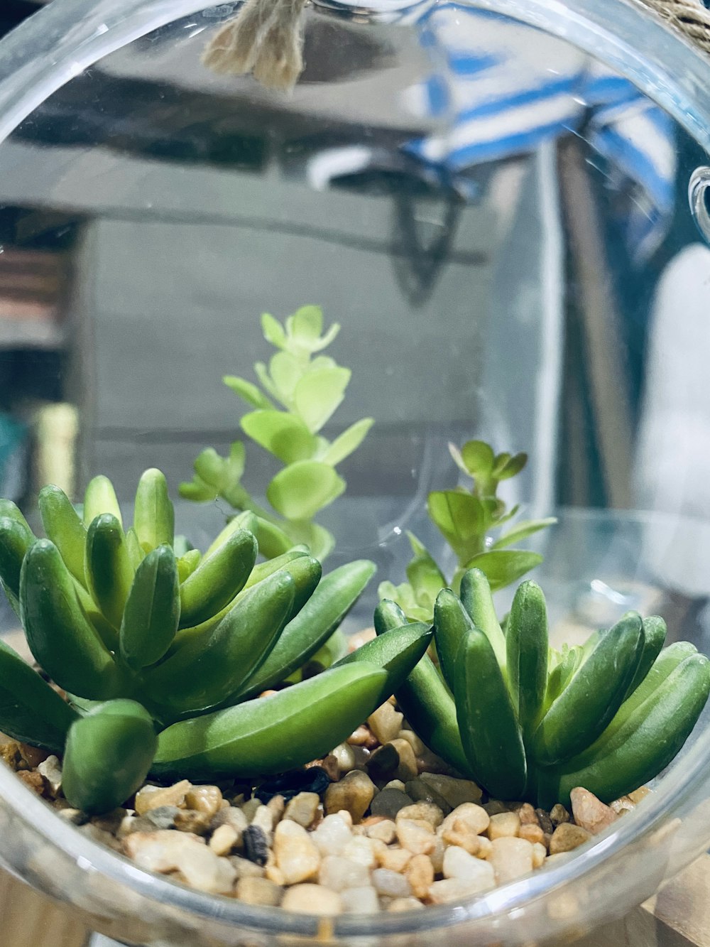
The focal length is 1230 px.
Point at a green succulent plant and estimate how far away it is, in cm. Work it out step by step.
Position in the image: (288, 437)
Opposite edges: (267, 556), (309, 306)
Apparent size = sqrt((309 - 267)^2 + (556 - 306)^2) = 254 px
Real size: about 5.3 cm
Depth = focal length * real size / apparent size = 1230 * 5.3 / 254 = 25.7 cm
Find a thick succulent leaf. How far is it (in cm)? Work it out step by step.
Position in the image: (272, 727)
Opposite edges: (153, 768), (382, 688)
Apparent size = sqrt((382 - 153)^2 + (768 - 688)^2) = 243 px
Real size: about 3.4 cm
Depth = focal length * real size / apparent size = 1230 * 3.4 / 243 = 17.2 cm
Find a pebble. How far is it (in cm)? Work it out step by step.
Position in the image: (181, 859)
Opposite edges: (126, 837), (234, 880)
Apparent size = sqrt((234 - 126)^2 + (880 - 837)^2) = 116 px
Real size: about 1.5 cm
Depth = focal length * real size / apparent size = 1230 * 1.5 / 116 = 15.9 cm
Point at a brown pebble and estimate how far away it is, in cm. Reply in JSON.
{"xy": [161, 796], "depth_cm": 17.8}
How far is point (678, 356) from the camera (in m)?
0.28
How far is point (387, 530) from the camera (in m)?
0.30
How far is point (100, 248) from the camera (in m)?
0.27
